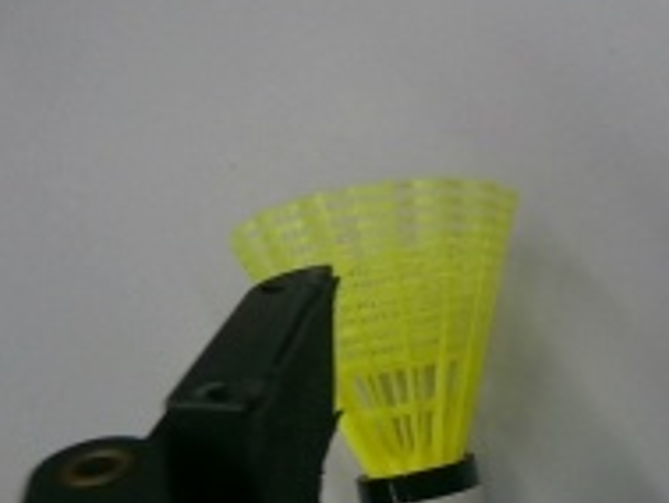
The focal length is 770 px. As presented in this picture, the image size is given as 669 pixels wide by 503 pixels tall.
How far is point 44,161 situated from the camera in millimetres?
247

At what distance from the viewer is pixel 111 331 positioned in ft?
0.709

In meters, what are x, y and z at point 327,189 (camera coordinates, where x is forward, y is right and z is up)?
(0.220, -0.001, 0.017)

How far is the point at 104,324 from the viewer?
21.8 centimetres

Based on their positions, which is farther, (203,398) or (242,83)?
(242,83)

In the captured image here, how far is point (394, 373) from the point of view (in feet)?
0.516

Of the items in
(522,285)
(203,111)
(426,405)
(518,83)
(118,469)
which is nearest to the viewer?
(118,469)

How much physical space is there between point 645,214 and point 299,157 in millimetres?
99

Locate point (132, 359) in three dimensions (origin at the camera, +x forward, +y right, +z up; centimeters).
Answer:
(21.1, -5.2, -2.8)

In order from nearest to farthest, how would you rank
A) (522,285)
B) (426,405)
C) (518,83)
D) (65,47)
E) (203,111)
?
(426,405), (522,285), (518,83), (203,111), (65,47)

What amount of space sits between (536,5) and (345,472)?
151 mm

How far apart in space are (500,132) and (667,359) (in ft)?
0.259

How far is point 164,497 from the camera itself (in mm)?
65

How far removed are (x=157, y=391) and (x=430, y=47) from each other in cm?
12.6

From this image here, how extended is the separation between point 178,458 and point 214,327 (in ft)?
0.451

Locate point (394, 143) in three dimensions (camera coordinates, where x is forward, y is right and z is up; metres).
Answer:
(0.223, 0.018, 0.031)

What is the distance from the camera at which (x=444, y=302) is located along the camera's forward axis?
0.158 m

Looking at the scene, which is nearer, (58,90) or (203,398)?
(203,398)

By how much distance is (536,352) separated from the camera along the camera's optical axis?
18.6 cm

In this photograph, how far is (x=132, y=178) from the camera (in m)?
0.237

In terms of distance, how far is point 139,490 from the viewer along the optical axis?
6.6cm

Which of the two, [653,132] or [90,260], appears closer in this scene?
[653,132]

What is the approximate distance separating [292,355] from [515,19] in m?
0.182
